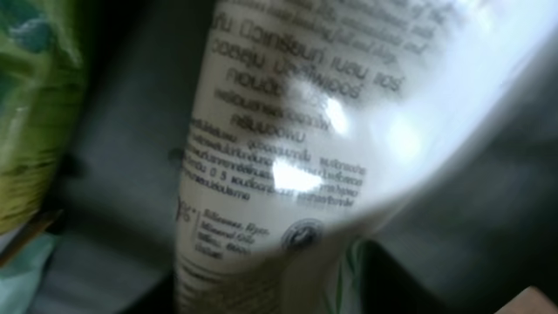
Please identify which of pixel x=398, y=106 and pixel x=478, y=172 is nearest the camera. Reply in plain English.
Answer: In the comparison between pixel x=398, y=106 and pixel x=478, y=172, the closer to the camera is pixel x=398, y=106.
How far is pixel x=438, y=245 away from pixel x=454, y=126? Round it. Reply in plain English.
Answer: The 3D distance between pixel x=438, y=245 and pixel x=454, y=126 comes to 5 centimetres.
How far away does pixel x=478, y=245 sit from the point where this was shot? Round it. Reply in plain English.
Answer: From where the picture was taken, pixel x=478, y=245 is about 11 centimetres away.
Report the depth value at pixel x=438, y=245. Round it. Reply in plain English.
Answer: The distance from the camera to pixel x=438, y=245 comes out to 11 centimetres.
